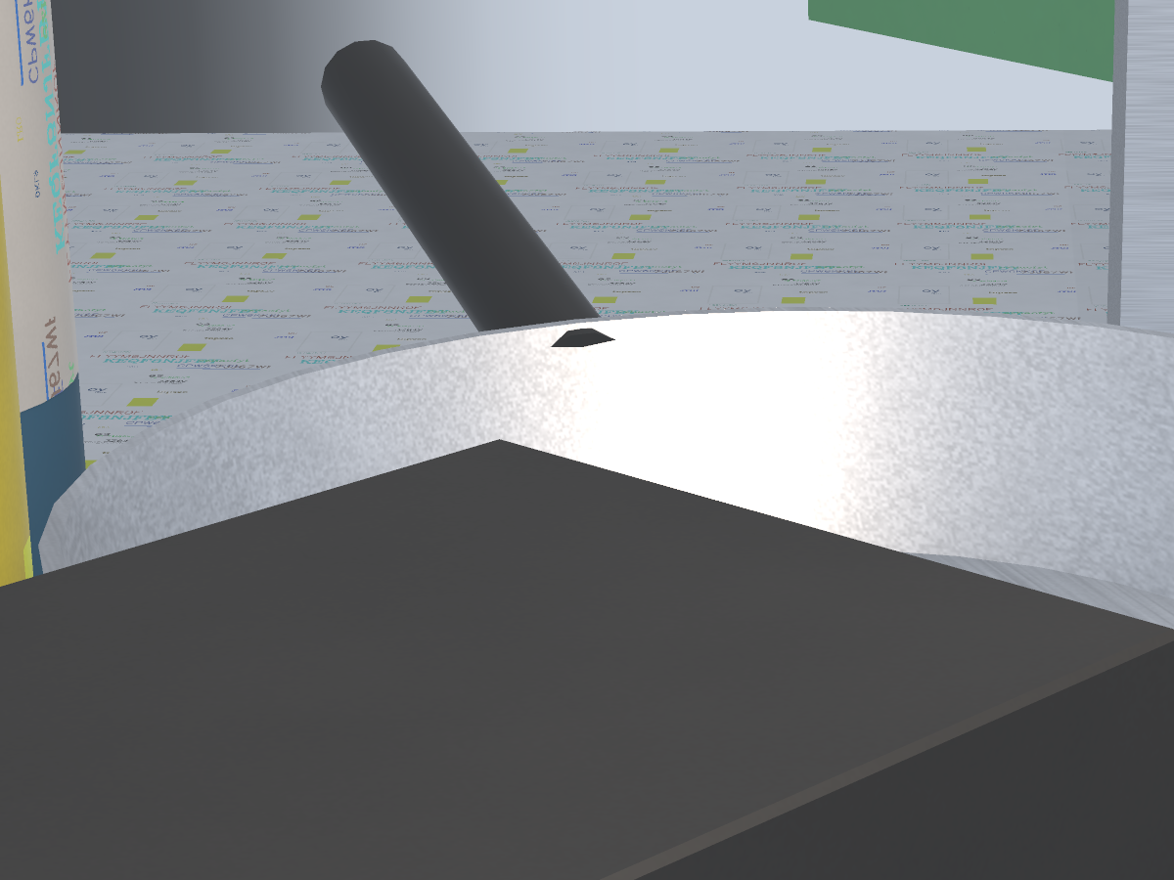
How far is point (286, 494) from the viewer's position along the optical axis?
1.790 feet

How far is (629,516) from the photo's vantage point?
33.2 centimetres

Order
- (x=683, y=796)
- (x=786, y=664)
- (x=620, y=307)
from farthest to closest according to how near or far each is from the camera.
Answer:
(x=620, y=307) → (x=786, y=664) → (x=683, y=796)

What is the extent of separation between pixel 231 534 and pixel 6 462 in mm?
120

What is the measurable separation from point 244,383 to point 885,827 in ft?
10.84

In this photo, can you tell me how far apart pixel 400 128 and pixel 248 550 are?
0.37 m

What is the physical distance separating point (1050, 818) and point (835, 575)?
39 millimetres

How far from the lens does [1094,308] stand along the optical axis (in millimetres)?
3775

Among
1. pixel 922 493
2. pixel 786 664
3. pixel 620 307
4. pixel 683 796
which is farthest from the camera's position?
pixel 620 307

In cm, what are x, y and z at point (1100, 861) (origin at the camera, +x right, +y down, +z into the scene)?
(4.9, 4.1, 29.2)

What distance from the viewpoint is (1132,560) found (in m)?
0.56

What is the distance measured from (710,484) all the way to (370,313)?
3276 mm

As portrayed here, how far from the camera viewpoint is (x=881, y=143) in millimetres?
4804

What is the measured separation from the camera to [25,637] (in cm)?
30.0

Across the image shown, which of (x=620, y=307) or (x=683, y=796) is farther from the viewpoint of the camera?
(x=620, y=307)

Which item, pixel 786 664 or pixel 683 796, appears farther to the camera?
pixel 786 664

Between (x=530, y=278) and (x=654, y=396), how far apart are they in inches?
1.59

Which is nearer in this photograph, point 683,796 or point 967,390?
point 683,796

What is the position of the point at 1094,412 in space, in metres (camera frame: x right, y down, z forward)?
(0.096, -0.005, 0.573)

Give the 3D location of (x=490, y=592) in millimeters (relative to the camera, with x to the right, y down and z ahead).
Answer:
(-10, 15, 309)

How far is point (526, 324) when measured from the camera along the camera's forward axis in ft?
1.96

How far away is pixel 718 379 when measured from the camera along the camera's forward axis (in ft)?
1.94

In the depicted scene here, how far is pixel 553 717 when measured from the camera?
27.7 cm
